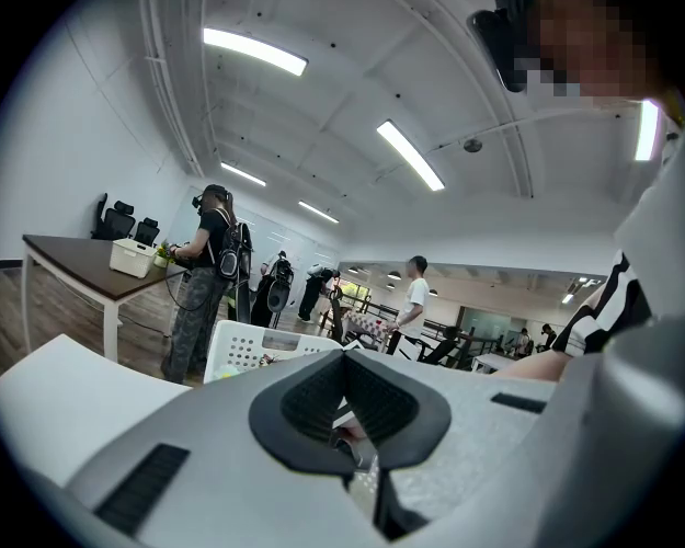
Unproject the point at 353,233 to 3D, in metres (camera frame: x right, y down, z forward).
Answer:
(0.394, -1.447, 5.839)

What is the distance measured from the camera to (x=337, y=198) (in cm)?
466.8

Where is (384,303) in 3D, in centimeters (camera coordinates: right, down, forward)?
(147.1, 103.3, 569.9)

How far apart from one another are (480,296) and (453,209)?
4129 mm

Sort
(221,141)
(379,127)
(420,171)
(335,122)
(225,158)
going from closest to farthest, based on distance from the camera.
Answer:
(379,127), (420,171), (335,122), (221,141), (225,158)

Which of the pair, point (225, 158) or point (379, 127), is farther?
point (225, 158)

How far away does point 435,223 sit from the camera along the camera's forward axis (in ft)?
10.820

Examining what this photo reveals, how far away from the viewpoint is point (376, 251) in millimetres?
4639

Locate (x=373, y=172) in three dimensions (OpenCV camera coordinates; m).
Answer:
(0.683, -2.271, 3.308)

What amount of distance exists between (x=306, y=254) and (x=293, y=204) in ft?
5.688

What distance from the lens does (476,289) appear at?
525.6 centimetres

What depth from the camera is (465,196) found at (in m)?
2.786

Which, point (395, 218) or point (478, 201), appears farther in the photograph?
point (395, 218)

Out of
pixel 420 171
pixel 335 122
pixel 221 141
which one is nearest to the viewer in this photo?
pixel 420 171

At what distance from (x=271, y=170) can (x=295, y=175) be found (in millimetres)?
827

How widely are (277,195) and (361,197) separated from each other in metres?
2.635

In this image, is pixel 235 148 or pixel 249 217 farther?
pixel 249 217

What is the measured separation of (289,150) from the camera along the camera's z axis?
331.3cm

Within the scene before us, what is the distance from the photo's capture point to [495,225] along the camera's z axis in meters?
2.213

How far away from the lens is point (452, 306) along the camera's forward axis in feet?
18.550

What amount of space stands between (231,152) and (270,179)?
4.551 ft

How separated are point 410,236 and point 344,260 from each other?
8.560 feet

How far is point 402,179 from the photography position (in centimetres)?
317.7
